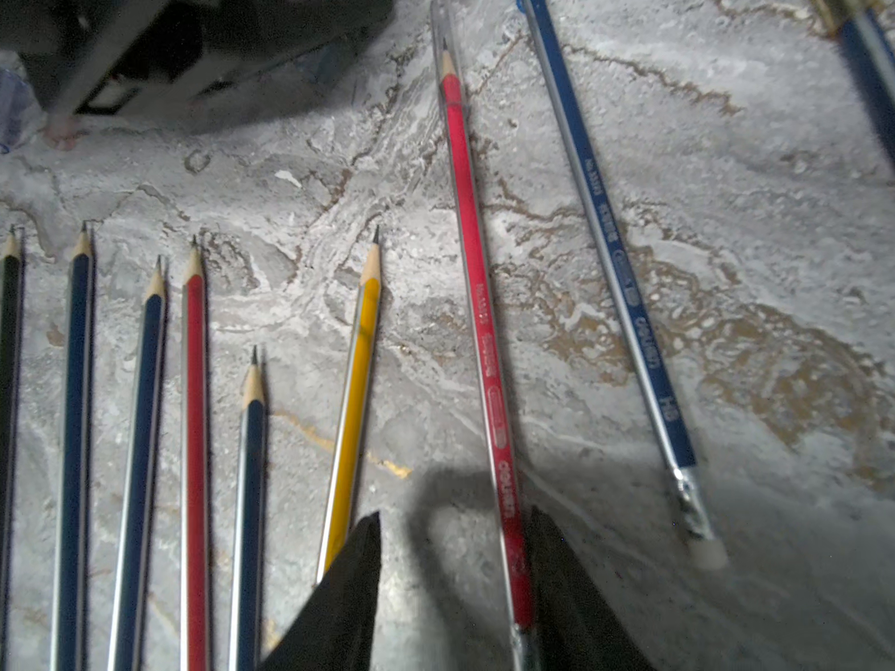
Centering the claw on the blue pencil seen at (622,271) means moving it 4.3 cm right and 5.3 cm up.
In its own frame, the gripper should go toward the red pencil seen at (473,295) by 0.4 cm right and 4.3 cm up.
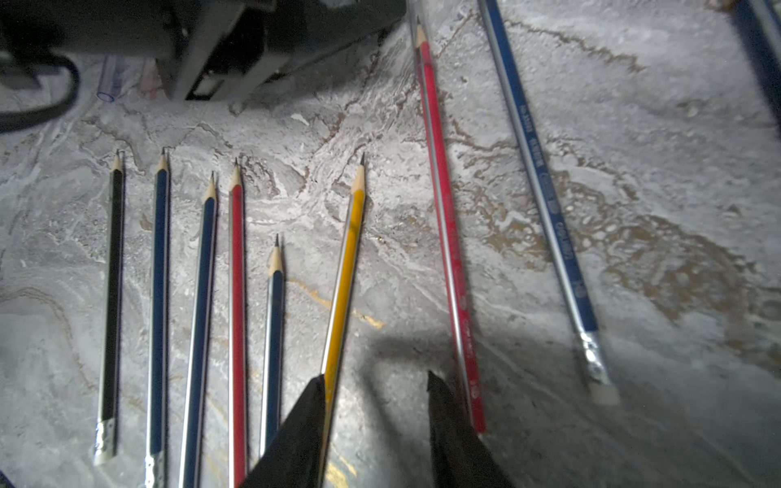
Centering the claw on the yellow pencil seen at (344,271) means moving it 1.6 cm left and 2.1 cm up.
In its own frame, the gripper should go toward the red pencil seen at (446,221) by 2.7 cm right and 4.4 cm up.
